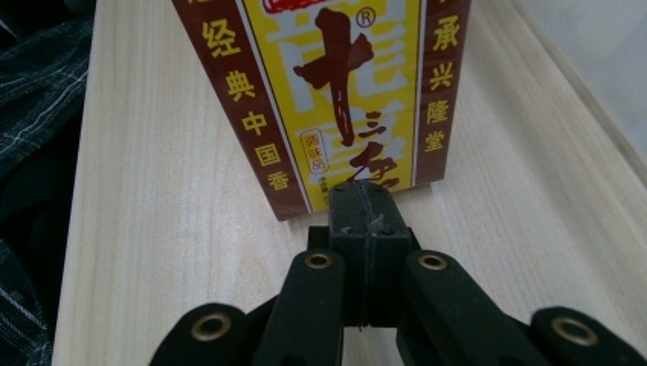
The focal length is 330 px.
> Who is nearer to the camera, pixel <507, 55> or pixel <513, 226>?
Pixel <513, 226>
